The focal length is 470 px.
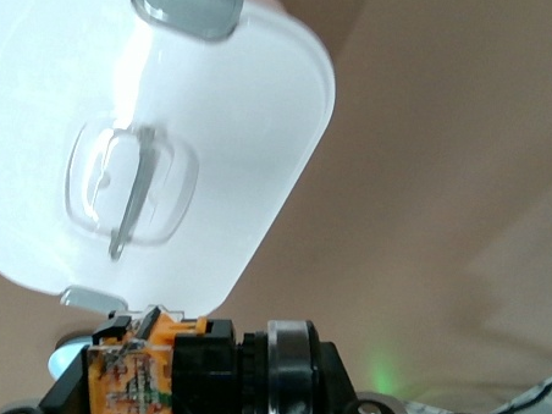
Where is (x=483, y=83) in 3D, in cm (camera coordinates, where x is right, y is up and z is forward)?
(20.6, 12.4, 48.4)

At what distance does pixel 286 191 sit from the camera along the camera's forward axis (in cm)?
37.9

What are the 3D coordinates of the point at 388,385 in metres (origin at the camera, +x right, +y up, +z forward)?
(0.201, -0.320, 0.877)

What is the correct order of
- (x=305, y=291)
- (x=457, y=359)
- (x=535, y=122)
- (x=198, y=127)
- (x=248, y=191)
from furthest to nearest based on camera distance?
1. (x=457, y=359)
2. (x=305, y=291)
3. (x=535, y=122)
4. (x=248, y=191)
5. (x=198, y=127)

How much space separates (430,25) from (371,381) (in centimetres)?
64.2

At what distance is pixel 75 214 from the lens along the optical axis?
391mm

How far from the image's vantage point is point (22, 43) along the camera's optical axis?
0.29 metres

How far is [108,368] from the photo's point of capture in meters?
0.13

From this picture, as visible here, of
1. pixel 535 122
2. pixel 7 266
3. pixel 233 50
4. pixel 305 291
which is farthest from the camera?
pixel 305 291

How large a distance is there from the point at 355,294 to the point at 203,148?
43.1 cm

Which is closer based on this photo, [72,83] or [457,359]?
[72,83]

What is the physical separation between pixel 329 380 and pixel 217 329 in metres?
0.03

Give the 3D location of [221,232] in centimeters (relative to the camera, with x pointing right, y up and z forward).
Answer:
(-4.8, -2.2, 40.9)

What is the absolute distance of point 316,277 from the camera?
676mm

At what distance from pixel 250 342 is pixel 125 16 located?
0.728ft

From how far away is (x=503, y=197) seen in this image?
584 millimetres

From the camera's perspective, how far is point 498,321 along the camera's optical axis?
2.463ft

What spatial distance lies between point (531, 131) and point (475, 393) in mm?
574

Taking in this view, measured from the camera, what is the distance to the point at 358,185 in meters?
0.57

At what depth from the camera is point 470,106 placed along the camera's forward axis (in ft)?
1.64

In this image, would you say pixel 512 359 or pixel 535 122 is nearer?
pixel 535 122

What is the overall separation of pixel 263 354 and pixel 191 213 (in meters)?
0.27

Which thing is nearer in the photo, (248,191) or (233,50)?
(233,50)
